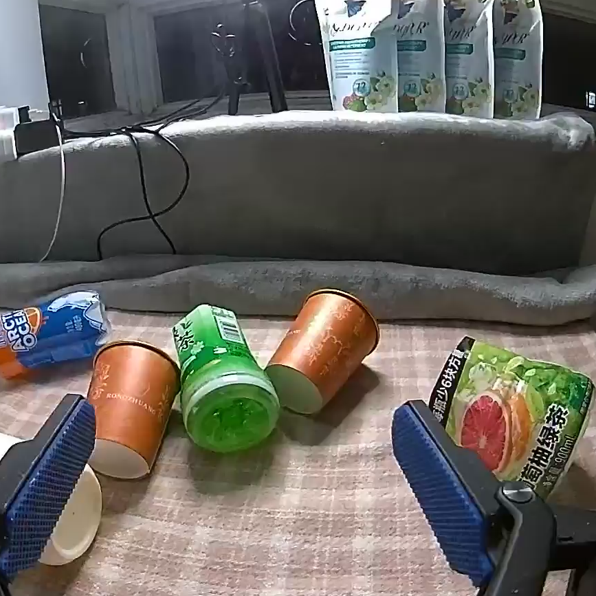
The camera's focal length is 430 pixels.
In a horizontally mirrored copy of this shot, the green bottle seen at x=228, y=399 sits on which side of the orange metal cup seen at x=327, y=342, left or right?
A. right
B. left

A. right

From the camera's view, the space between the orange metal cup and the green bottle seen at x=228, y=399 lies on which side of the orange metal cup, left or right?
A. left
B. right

A. left

